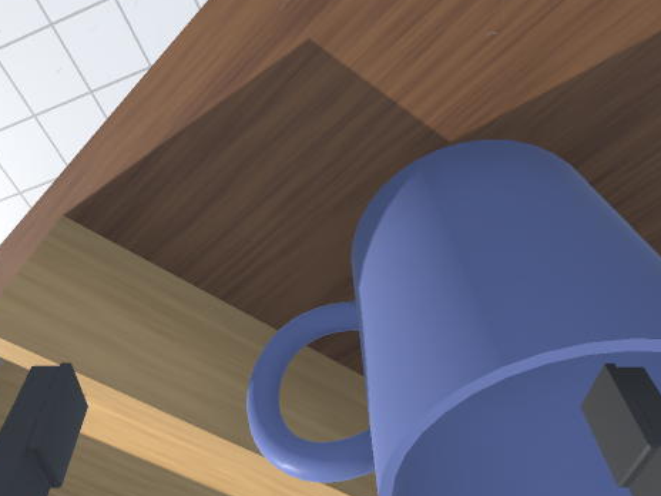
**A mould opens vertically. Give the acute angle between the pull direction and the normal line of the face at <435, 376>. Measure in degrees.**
90 degrees

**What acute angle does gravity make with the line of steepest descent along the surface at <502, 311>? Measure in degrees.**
0 degrees

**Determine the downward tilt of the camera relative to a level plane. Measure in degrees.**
58 degrees

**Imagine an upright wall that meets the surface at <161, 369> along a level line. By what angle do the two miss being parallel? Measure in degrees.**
0 degrees

